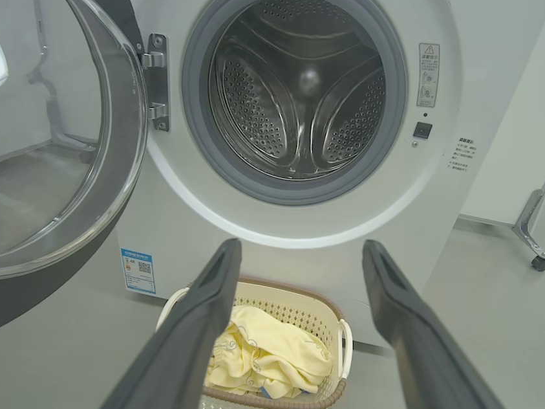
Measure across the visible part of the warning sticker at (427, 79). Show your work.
Actual size: about 7.9 cm
Edge pixels: (427, 106), (429, 44)
Apparent size = sqrt((429 - 427)^2 + (106 - 44)^2) = 62 px
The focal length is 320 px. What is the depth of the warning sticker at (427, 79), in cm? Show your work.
Distance from the camera = focal length * actual size / apparent size = 320 * 7.9 / 62 = 40.8 cm
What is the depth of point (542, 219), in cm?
150.5
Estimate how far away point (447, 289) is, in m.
0.91
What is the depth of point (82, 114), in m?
0.34
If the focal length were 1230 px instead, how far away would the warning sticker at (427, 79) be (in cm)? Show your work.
Distance from the camera = focal length * actual size / apparent size = 1230 * 7.9 / 62 = 156.7 cm
